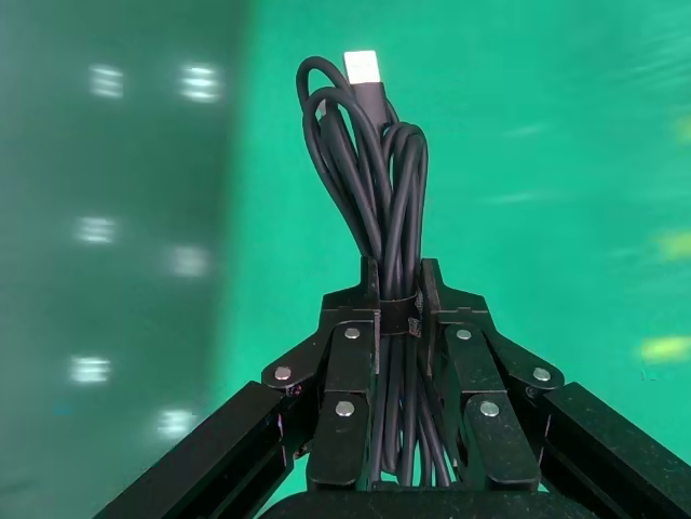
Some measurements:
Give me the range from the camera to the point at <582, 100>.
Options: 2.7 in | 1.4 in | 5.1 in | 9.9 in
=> 9.9 in
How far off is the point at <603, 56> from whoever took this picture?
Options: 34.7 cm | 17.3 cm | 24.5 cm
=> 24.5 cm
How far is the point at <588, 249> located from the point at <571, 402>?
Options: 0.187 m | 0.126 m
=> 0.187 m
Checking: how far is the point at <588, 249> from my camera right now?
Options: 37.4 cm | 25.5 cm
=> 25.5 cm
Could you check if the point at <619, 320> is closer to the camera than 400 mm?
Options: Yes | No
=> Yes
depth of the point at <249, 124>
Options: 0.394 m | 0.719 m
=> 0.394 m
